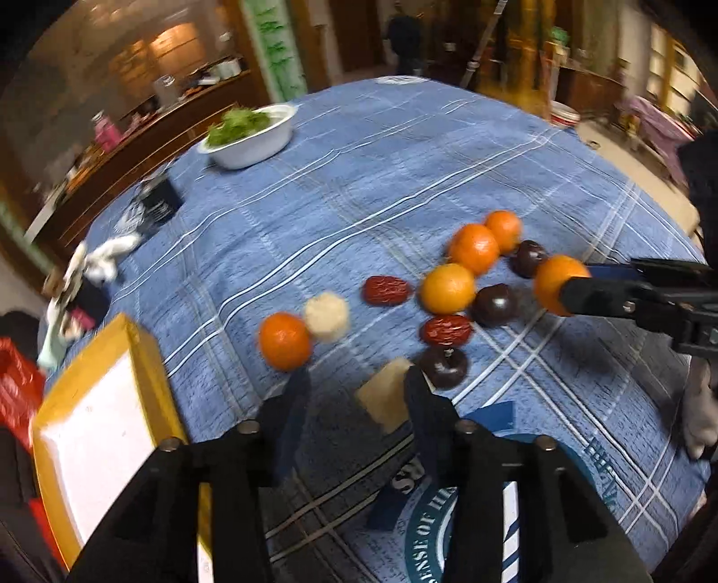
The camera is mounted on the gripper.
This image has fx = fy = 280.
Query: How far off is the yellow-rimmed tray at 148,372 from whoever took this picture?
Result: About 15.1 centimeters.
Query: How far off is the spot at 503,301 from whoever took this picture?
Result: About 15.0 centimeters.
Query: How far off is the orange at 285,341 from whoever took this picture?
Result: About 14.7 centimeters.
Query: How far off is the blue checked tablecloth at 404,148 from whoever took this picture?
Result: About 29.1 centimeters.
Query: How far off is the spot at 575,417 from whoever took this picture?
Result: About 11.8 centimeters.
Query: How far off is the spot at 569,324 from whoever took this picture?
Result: About 15.0 centimeters.
